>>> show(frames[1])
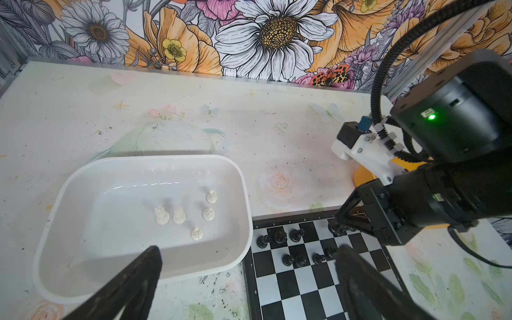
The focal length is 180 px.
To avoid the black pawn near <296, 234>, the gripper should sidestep left.
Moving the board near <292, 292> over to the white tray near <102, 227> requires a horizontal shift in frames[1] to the left.
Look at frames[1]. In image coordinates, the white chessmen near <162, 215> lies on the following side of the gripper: left.
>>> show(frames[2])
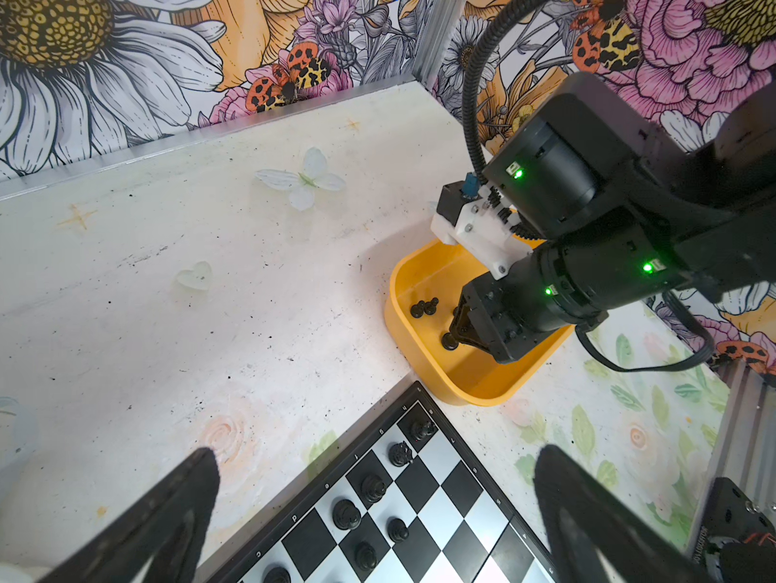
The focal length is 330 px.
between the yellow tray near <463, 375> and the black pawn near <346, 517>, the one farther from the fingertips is the yellow tray.
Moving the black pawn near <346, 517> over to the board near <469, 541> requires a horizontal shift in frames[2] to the right.
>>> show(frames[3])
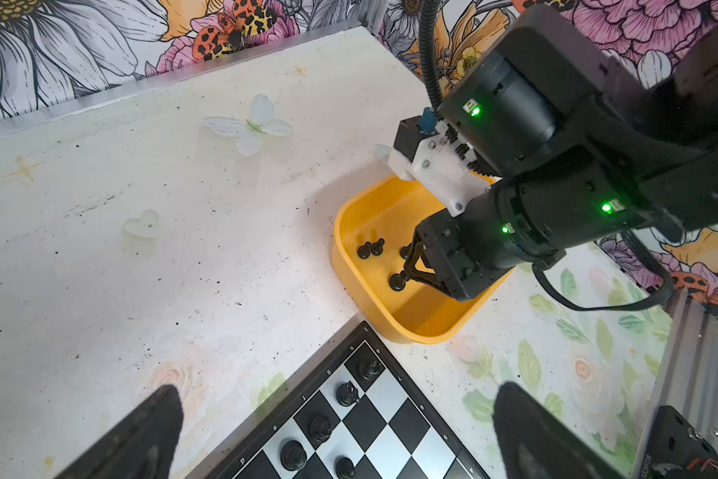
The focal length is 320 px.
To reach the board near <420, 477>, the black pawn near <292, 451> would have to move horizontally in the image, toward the right.
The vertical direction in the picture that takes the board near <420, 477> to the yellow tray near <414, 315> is up.
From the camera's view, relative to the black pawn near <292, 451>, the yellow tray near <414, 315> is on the right.
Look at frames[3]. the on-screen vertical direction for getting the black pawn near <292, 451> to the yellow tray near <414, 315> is up
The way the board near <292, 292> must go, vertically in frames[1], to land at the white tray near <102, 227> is up.
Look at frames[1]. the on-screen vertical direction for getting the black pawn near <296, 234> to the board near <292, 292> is down
